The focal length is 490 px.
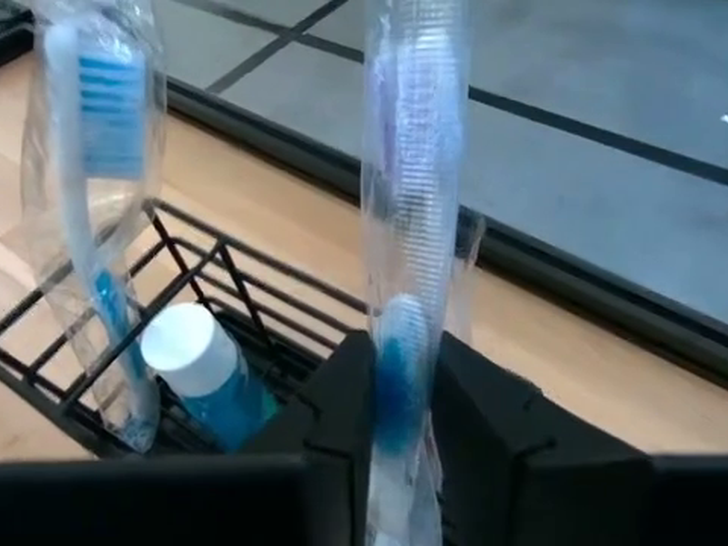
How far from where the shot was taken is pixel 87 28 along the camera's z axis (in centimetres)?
8.1

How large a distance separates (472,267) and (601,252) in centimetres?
120.0

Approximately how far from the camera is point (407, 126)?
92 millimetres

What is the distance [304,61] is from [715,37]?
156.9cm

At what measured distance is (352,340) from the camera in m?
0.10

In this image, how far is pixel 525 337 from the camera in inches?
9.70

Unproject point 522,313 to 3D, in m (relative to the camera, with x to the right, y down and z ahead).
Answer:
(0.081, 0.021, 0.254)

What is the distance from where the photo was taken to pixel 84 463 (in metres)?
0.04

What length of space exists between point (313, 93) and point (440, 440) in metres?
1.84

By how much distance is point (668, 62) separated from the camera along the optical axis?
5.840ft

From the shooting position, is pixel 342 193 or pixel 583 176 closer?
pixel 342 193

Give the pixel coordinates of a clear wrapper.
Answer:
[96, 228]

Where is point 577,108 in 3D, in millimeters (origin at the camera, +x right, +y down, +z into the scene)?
(720, -557, 1659)

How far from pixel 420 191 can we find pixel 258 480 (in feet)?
0.22

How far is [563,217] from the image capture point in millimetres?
1390

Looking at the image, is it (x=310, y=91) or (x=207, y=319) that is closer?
(x=207, y=319)

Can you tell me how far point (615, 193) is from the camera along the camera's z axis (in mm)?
1432
